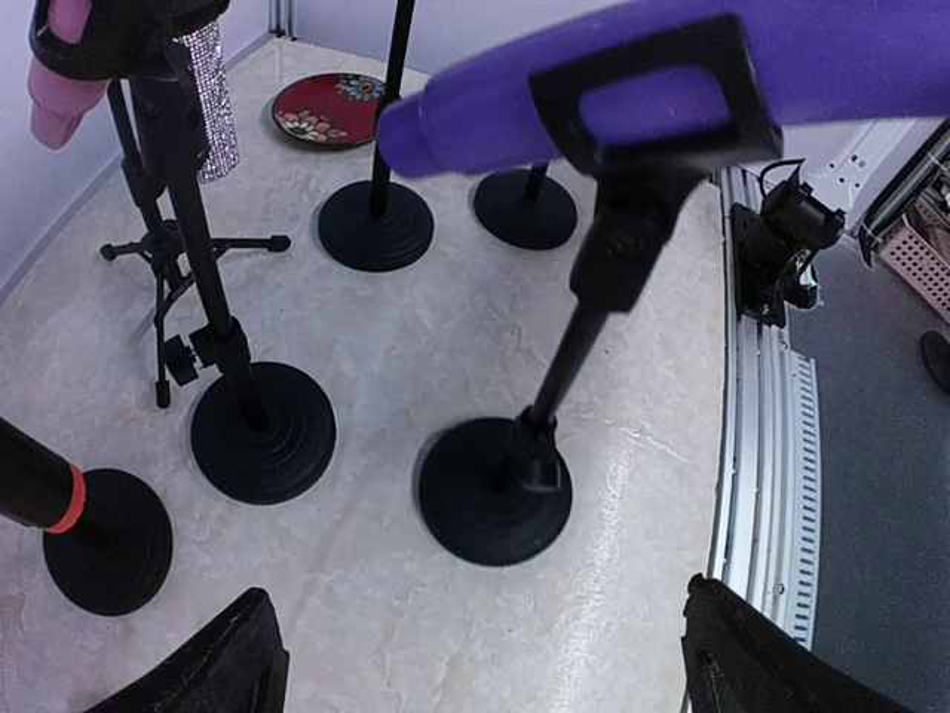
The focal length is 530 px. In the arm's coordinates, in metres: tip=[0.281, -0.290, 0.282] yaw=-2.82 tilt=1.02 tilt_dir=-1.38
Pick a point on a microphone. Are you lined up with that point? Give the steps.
Microphone: at (83, 51)
Going straight down, the gripper lands at: (404, 638)
Gap right in the picture ≈ -0.120 m
Gap up in the picture ≈ 0.122 m
Picture right, in the arm's axes = (cos(yaw), sin(yaw)) = (cos(-2.82), sin(-2.82)) = (-0.949, -0.316)
Picture up, in the arm's axes = (-sin(yaw), cos(yaw)) = (0.316, -0.949)
Move = gap right × picture right + gap up × picture up = -0.120 × (-0.949, -0.316) + 0.122 × (0.316, -0.949) = (0.152, -0.078) m
Goal = tip + move = (0.281, -0.290) + (0.152, -0.078) = (0.433, -0.368) m
Length of the move = √(0.152² + (-0.078)²) = 0.171 m
Lined up (within 0.02 m)? 0.171 ≥ 0.02, so no
